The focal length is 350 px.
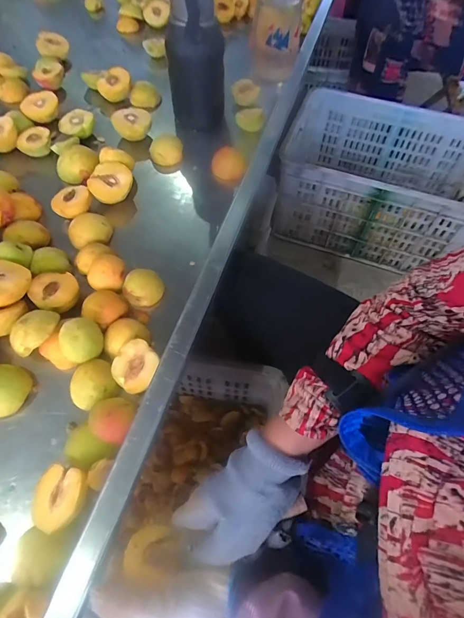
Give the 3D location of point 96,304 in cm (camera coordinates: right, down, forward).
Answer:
(-17.1, -0.6, 45.0)

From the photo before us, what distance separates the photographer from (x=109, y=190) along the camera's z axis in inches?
21.73

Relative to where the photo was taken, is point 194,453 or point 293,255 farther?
point 293,255

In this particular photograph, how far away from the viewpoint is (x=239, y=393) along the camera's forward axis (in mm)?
661

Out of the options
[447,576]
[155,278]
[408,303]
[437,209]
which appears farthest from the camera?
[437,209]

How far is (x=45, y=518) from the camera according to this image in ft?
1.09

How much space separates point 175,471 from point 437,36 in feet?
3.08

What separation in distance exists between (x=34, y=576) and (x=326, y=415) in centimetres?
29.4

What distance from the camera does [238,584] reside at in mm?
273

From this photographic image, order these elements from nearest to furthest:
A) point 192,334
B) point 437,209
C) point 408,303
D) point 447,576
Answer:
point 447,576 → point 408,303 → point 192,334 → point 437,209

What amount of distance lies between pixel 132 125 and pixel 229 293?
1.221 ft

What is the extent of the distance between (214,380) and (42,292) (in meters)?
0.31

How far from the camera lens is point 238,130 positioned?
65.7 cm

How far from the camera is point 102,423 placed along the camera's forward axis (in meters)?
0.38

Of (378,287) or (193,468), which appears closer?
(193,468)

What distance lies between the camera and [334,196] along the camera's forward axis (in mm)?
813

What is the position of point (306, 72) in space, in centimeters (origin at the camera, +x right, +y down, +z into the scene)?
(18.1, -57.2, 85.9)

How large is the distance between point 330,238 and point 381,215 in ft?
0.45

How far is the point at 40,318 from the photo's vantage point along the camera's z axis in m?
0.42

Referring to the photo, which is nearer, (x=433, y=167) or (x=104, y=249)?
(x=104, y=249)

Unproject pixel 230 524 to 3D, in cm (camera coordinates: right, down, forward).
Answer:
(-0.1, 17.2, 28.3)

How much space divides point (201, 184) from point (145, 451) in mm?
440

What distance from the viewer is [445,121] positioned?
76.4 centimetres
